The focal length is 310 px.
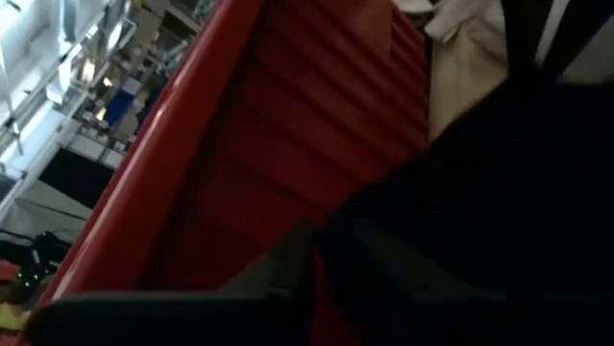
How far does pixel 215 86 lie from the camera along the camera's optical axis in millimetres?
116

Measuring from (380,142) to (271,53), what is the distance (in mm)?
100

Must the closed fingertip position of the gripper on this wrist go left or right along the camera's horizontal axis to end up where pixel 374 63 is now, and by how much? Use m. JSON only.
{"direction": "right", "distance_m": 0.041}

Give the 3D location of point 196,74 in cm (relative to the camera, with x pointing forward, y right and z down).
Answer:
(11.0, -4.0, -3.6)

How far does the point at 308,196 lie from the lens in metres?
0.147

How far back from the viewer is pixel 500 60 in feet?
0.986

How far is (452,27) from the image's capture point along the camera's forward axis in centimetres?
33.9

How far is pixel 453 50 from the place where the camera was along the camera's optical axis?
0.370 m

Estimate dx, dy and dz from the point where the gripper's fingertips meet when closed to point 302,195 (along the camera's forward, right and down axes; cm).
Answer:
(3.4, -1.3, -1.0)

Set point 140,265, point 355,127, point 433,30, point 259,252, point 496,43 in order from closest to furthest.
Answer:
1. point 140,265
2. point 259,252
3. point 355,127
4. point 496,43
5. point 433,30

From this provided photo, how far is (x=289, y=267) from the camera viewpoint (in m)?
0.067

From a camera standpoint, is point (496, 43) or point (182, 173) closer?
point (182, 173)

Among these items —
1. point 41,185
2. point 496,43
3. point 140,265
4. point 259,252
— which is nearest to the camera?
point 140,265

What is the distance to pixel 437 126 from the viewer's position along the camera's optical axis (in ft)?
1.104

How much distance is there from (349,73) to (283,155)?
100 mm

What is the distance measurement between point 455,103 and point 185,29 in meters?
4.131

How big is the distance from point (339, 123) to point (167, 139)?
4.33 inches

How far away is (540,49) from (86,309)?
0.241 metres

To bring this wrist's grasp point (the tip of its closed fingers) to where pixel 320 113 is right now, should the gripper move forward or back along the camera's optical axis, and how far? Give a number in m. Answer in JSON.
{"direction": "forward", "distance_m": 0.065}

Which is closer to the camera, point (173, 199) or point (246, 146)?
point (173, 199)

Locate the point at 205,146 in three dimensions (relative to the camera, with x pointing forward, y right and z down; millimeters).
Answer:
(112, -37, -11)

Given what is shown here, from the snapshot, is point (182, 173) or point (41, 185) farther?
point (41, 185)

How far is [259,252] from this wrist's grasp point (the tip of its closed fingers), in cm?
3.1

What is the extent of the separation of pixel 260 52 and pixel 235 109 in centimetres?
3.9

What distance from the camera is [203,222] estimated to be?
0.104 meters

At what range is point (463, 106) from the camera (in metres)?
0.322

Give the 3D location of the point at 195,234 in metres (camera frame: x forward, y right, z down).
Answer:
(0.100, -0.037, 0.019)
